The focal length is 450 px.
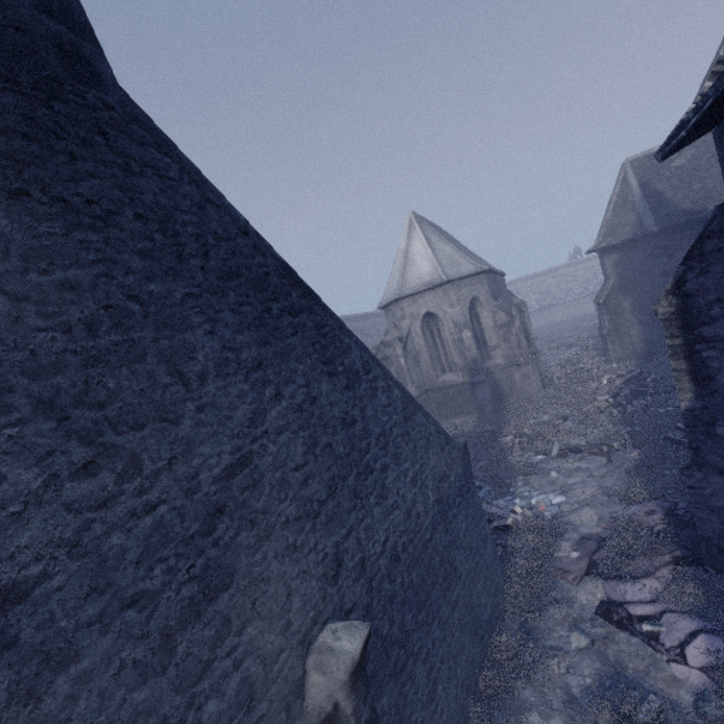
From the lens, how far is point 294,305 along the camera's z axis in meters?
5.11

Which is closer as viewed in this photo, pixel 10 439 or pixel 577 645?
pixel 10 439

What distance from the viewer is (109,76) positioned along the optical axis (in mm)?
3771

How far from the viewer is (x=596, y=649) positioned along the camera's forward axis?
6979 mm

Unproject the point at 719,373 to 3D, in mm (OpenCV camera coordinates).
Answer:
(5329, 170, 6462)

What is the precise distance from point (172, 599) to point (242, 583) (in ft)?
2.04

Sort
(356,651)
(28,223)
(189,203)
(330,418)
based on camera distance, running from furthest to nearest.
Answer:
1. (330,418)
2. (189,203)
3. (356,651)
4. (28,223)

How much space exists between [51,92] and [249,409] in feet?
8.83

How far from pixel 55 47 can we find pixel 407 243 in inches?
907

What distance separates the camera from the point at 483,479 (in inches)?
606

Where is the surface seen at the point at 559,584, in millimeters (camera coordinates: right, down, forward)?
(3945, 4436, 8764)

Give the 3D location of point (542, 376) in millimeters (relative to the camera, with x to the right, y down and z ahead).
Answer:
(10825, 852, 26400)

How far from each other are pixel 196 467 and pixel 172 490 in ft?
0.85

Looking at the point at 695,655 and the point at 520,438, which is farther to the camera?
the point at 520,438

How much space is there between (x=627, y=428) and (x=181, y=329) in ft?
53.5

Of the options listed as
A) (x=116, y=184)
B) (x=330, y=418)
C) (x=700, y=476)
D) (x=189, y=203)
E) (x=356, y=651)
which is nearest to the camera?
(x=116, y=184)

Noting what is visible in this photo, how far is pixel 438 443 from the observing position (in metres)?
7.78

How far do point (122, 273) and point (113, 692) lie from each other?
8.62 ft

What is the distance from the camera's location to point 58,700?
7.71 ft

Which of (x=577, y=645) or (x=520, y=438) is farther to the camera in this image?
(x=520, y=438)

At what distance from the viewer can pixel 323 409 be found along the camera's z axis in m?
5.10

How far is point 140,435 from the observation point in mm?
3164

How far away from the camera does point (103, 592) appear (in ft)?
8.84
